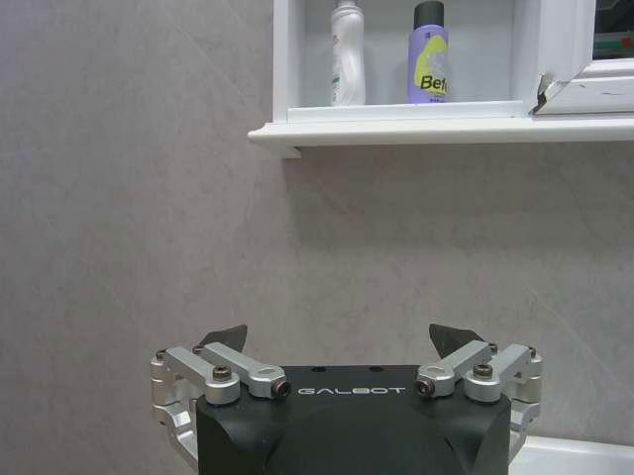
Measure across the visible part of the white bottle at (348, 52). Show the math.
Physical size ~ 3.5 cm
Opposite edges: (333, 52), (363, 52)
Size in the image = 363 - 333 = 30 px
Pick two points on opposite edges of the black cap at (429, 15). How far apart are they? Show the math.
Physical size ~ 3.0 cm
Opposite edges: (415, 15), (443, 15)
Size in the image = 443 - 415 = 28 px
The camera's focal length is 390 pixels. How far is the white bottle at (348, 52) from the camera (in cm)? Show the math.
Depth = focal length * physical size / size in the image = 390 * 3.5 / 30 = 45.5 cm
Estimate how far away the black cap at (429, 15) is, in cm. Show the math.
Depth = focal length * physical size / size in the image = 390 * 3.0 / 28 = 41.8 cm
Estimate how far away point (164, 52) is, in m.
0.572
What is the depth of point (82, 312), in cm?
62.8
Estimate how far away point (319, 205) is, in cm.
54.1
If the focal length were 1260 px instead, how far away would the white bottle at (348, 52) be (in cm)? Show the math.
Depth = focal length * physical size / size in the image = 1260 * 3.5 / 30 = 147.0 cm
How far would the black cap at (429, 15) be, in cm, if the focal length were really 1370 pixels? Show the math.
Depth = focal length * physical size / size in the image = 1370 * 3.0 / 28 = 146.8 cm
